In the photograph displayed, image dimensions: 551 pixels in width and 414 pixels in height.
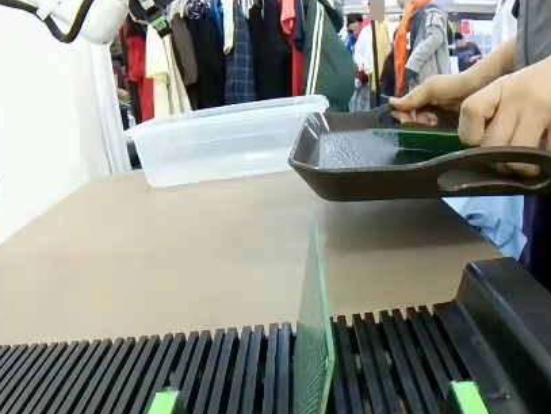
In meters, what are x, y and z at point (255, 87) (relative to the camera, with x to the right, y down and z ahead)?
(-0.085, -0.488, 1.957)

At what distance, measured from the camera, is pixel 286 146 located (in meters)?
0.768

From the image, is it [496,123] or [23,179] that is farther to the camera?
[23,179]

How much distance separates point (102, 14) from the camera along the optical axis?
2.974ft

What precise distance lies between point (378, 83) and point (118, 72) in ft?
7.254

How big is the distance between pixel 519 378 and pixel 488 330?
3.9 centimetres

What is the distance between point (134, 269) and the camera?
445 mm

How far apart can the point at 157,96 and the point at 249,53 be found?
428mm

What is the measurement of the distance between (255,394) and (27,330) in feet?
0.722

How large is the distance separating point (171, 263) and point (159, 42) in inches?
66.55

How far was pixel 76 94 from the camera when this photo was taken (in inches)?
73.03

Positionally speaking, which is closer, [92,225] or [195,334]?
[195,334]

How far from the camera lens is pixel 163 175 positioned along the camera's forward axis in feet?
2.586

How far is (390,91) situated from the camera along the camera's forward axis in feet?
12.032

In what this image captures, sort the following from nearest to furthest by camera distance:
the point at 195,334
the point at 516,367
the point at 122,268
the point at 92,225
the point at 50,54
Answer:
the point at 516,367 < the point at 195,334 < the point at 122,268 < the point at 92,225 < the point at 50,54

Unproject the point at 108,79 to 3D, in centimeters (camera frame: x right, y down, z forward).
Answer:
(-79.2, -61.8, 219.8)

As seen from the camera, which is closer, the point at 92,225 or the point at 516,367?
the point at 516,367

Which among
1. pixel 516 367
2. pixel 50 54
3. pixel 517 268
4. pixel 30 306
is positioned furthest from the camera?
pixel 50 54

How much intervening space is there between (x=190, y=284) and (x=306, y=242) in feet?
0.392

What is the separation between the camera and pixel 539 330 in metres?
0.189

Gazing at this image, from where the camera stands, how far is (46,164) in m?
1.893

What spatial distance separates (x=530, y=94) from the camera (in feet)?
1.098

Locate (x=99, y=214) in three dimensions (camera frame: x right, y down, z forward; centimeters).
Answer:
(-25.8, 0.7, 68.8)
